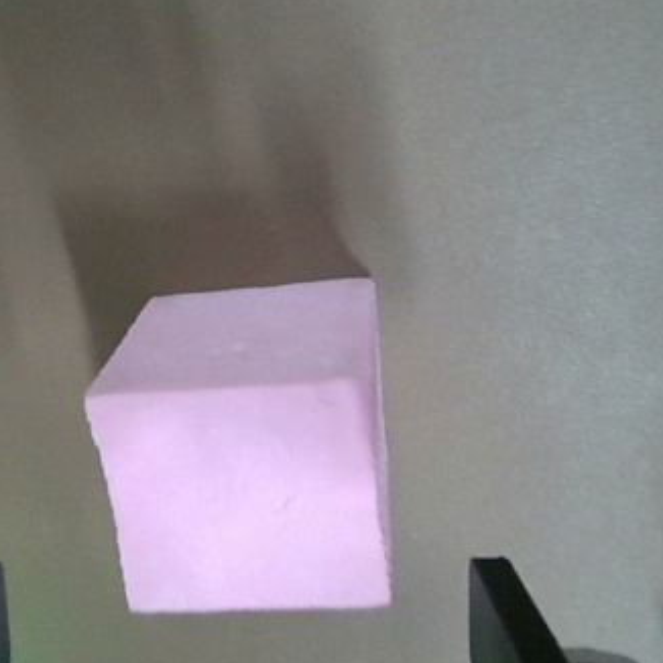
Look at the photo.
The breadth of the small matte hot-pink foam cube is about 2.3 inches.
